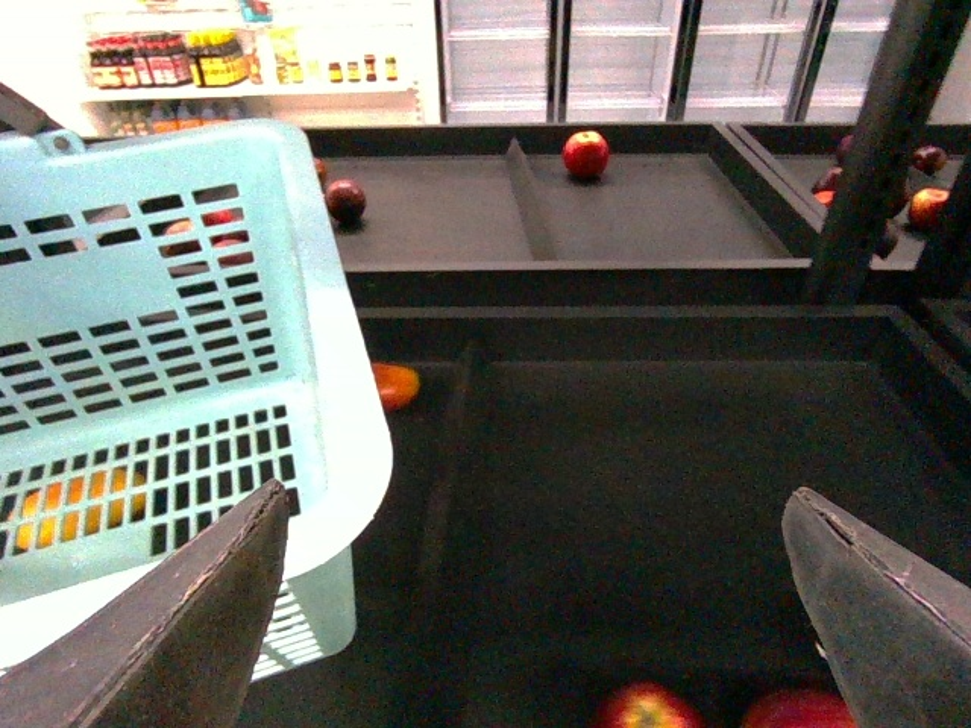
Input: Operator check: the basket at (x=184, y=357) left or right of TCP?
Output: left
Input: how far ahead along the gripper direction is the basket
No need to be exact.
Output: roughly 0.29 m
